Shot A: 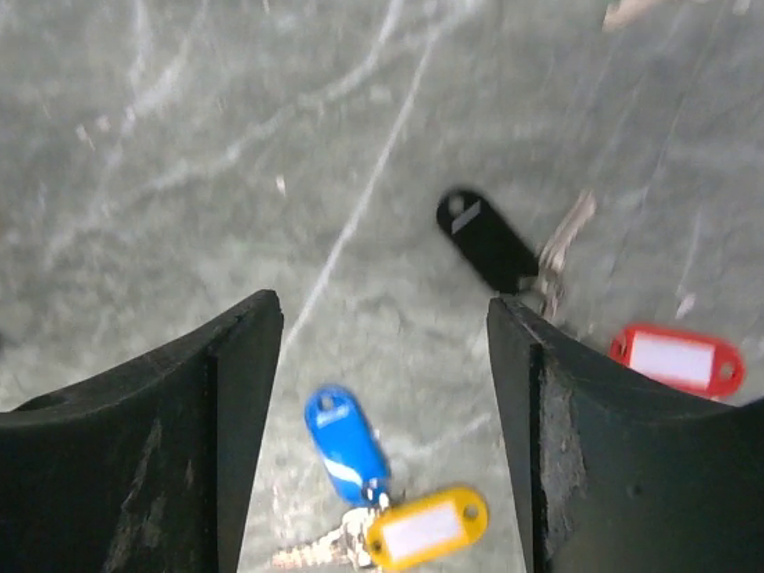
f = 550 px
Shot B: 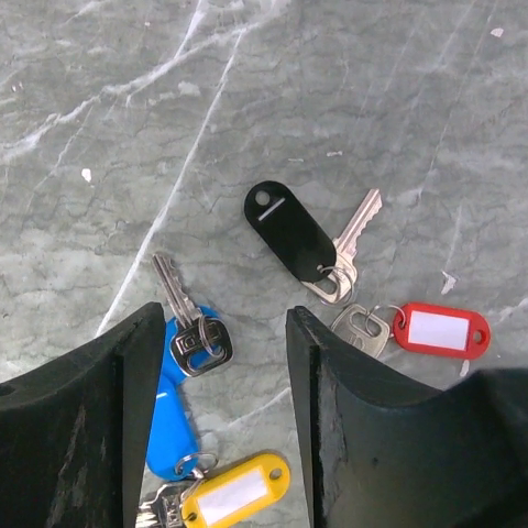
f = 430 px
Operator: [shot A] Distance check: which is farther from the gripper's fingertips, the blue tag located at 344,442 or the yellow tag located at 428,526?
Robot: the yellow tag
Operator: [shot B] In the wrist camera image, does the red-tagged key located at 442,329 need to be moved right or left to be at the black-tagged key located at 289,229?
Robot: left
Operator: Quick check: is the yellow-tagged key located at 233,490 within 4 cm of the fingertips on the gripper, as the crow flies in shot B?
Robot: no
